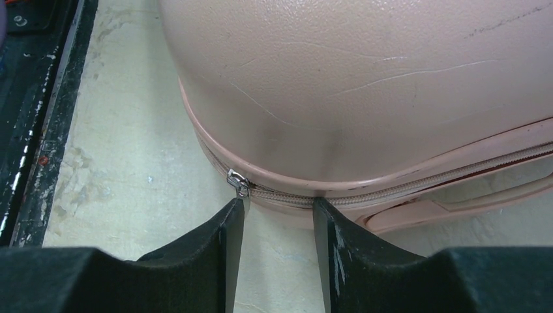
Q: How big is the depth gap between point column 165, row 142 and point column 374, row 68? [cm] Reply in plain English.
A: Depth difference is 23.7 centimeters.
